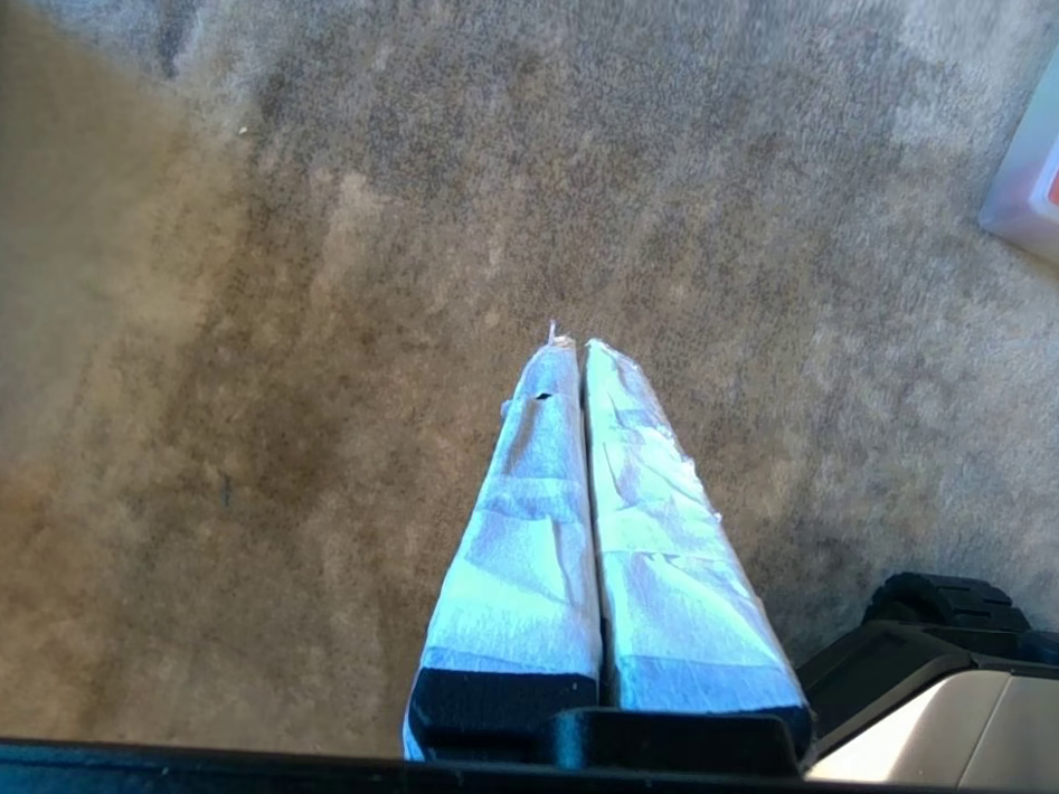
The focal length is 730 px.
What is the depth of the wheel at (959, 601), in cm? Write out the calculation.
Actual span ~ 10.0 cm
Edge pixels: (873, 596), (1012, 605)
Apparent span = sqrt((1012 - 873)**2 + (605 - 596)**2) = 139 px
Distance from the camera = focal length * actual span / apparent span = 730 * 10.0 / 139 = 52.5 cm
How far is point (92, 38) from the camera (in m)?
0.568
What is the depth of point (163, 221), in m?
0.570
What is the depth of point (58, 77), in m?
0.568
